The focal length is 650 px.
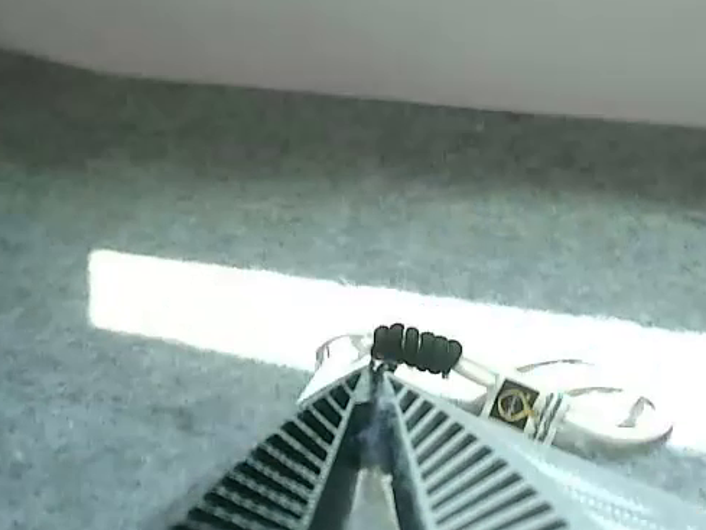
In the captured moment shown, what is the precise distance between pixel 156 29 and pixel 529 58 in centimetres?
29.6

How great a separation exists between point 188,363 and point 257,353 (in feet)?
0.107

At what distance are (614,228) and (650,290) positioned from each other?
6.5 centimetres

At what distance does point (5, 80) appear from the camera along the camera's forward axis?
618mm

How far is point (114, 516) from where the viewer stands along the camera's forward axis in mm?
250

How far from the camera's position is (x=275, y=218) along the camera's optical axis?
16.80 inches

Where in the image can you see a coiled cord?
(591,413)

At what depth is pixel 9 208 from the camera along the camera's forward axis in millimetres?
440

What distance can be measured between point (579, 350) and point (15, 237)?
336 millimetres

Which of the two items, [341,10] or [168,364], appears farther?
[341,10]

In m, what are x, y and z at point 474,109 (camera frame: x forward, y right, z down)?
(0.566, 0.106, -0.136)

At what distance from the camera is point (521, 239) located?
15.97 inches

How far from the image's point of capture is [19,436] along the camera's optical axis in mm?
282

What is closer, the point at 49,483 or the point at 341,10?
the point at 49,483

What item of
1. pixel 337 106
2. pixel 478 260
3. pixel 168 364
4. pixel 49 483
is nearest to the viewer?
pixel 49 483

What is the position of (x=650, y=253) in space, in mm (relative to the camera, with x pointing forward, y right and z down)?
(391, 182, -7)

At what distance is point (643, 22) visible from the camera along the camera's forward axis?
45.4 cm

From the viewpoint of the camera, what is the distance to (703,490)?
0.255 m
